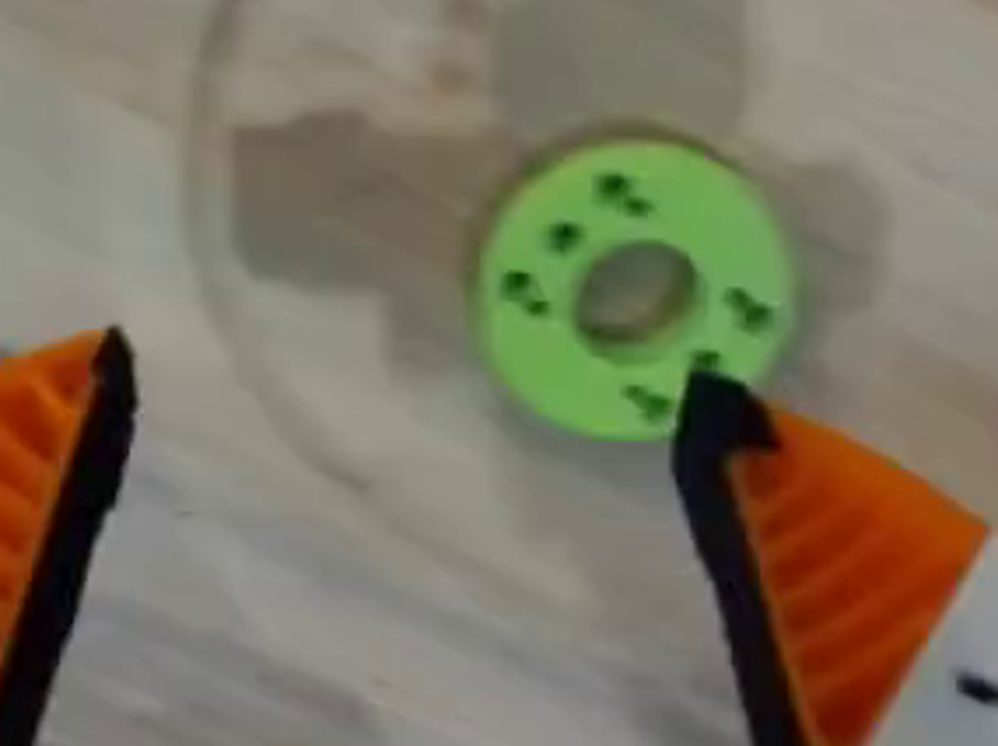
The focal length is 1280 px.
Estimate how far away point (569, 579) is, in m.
0.415
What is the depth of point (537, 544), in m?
0.412
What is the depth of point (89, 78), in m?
0.373
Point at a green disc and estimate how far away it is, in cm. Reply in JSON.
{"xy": [635, 197], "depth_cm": 35.6}
